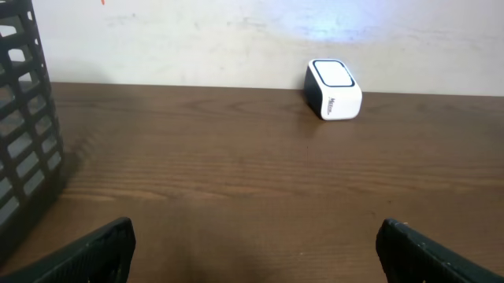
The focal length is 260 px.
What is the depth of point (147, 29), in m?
0.525
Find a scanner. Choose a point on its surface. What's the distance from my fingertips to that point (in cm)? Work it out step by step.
Where the fingertips would meet: at (251, 232), depth: about 9.5 cm
Scanner: at (333, 89), depth: about 48.9 cm
Forward = object depth - fingertip depth = 48.9 - 9.5 = 39.4 cm
Right of the fingertips: about 15.2 cm
Down from the fingertips: about -13.5 cm
Total distance = sqrt(forward^2 + right^2 + down^2) = sqrt(39.4^2 + 15.2^2 + (-13.5)^2) = 44.3 cm
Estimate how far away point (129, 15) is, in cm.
50.7
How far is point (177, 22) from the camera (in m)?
0.524
